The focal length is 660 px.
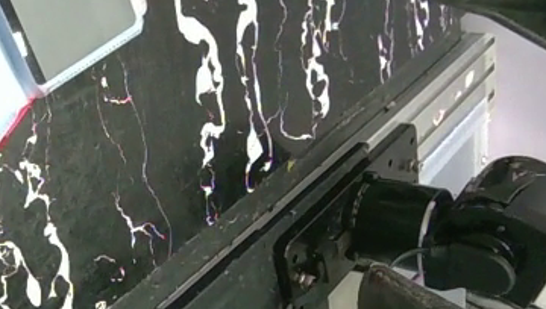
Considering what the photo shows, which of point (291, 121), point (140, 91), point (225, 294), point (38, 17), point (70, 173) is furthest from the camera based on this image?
point (291, 121)

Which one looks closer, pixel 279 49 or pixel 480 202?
pixel 279 49

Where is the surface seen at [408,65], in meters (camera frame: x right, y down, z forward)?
(0.107, -0.071, 0.558)

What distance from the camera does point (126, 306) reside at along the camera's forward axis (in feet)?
1.047

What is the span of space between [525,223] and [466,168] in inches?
12.06

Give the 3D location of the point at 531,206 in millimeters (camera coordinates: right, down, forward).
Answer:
(156, 33, 425)

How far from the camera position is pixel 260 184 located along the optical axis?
40.3 cm

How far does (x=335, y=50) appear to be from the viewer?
455 mm

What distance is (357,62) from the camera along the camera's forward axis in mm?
483

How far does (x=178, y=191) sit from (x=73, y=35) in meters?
0.118

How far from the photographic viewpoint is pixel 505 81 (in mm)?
710

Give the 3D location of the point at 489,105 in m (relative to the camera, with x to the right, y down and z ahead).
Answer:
(0.222, -0.050, 0.729)

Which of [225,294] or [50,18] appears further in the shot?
[225,294]

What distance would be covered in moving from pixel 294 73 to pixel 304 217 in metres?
0.097

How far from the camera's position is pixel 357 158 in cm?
49.9

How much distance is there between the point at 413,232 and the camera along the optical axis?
456 mm

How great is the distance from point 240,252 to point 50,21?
20.4 centimetres

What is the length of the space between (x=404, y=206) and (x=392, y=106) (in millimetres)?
107

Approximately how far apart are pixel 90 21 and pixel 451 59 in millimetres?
448

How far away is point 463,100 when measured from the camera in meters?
0.663

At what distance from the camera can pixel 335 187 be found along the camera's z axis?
0.475 meters

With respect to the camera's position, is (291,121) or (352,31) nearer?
(291,121)

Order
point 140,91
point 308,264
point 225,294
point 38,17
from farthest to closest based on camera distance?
point 308,264
point 225,294
point 140,91
point 38,17
